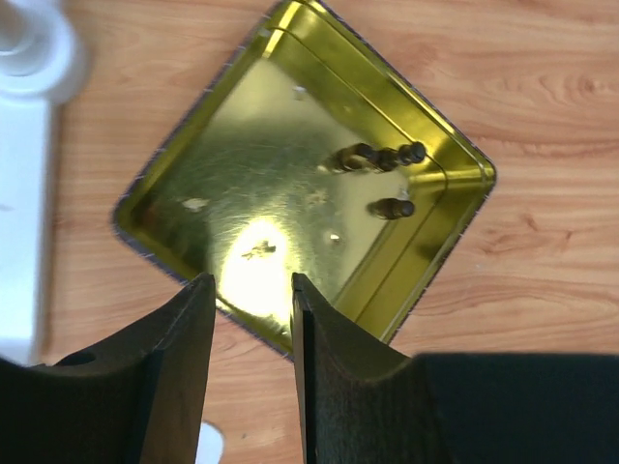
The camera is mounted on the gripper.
Does the direction the gripper faces take it within 2 cm of the yellow tray at column 269, row 116? no
How far in front of the end effector tip, along its axis, is the white stand at column 17, row 194? (Unit: centimeters) Just the number. 8
Report the distance the yellow tray at column 269, row 116 lies ahead of the fingertips along the gripper's heading. (Unit: centimeters) Just the number. 15
